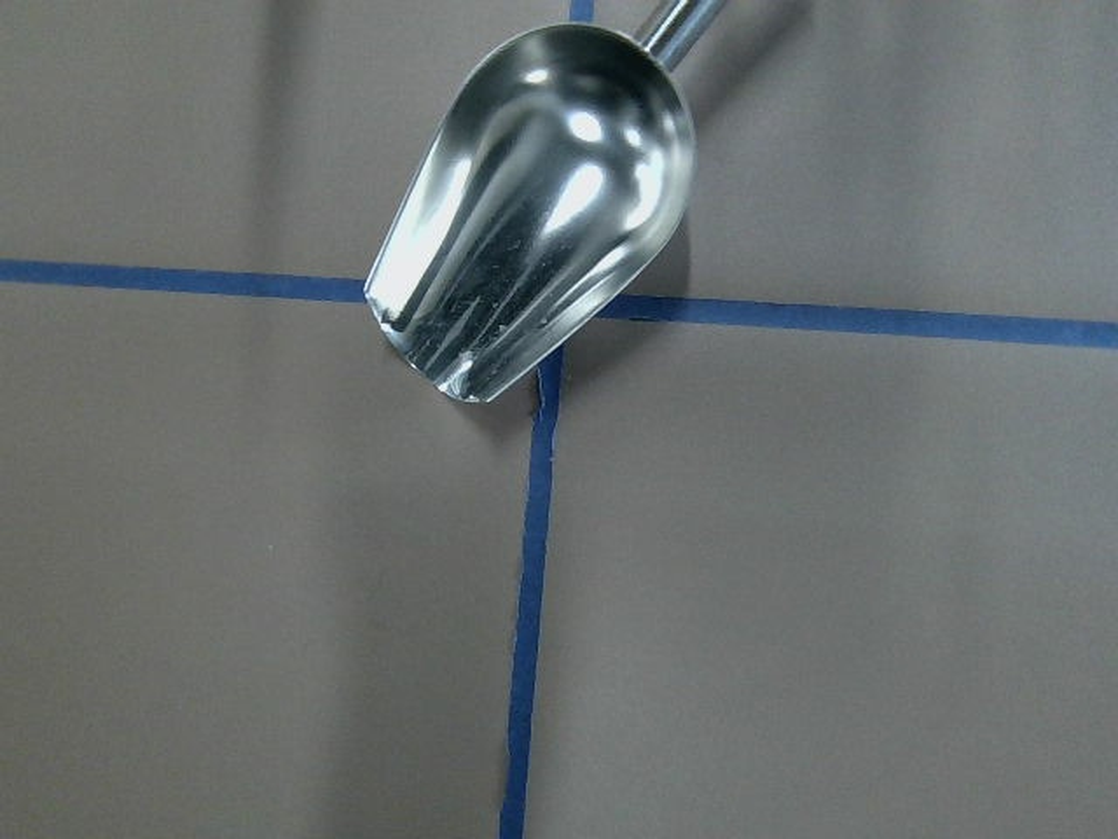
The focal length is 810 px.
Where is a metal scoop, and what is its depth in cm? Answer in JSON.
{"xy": [544, 210], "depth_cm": 31.2}
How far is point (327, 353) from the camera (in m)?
0.344
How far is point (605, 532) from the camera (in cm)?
32.8
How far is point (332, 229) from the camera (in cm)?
34.6
